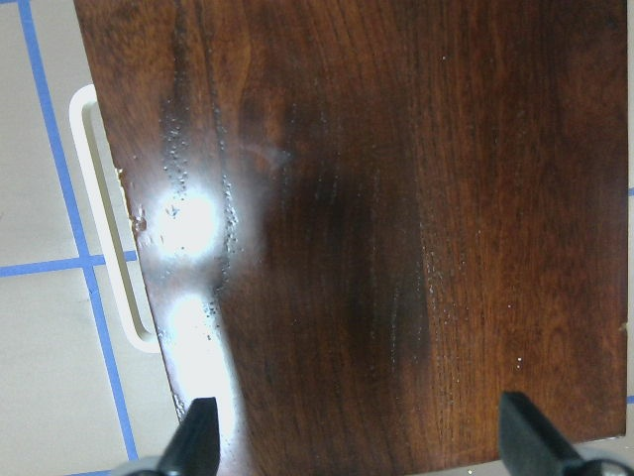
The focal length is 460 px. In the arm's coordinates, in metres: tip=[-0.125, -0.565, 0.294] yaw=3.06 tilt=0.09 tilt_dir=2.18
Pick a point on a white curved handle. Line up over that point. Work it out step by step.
White curved handle: at (84, 98)
Where the gripper would land: (334, 316)
Error right in the image ≈ -0.137 m
Error up in the image ≈ 0.120 m
Image right, in the arm's axes = (cos(yaw), sin(yaw)) = (cos(3.06), sin(3.06)) = (-0.997, 0.082)
Image up, in the arm's axes = (-sin(yaw), cos(yaw)) = (-0.082, -0.997)
Move = error right × image right + error up × image up = -0.137 × (-0.997, 0.082) + 0.120 × (-0.082, -0.997) = (0.127, -0.131) m
New position = tip + move = (-0.125, -0.565) + (0.127, -0.131) = (0.002, -0.696) m
Distance to move = √(0.127² + (-0.131)²) = 0.182 m
Lined up before the move (within 0.02 m)? 0.182 ≥ 0.02, so no
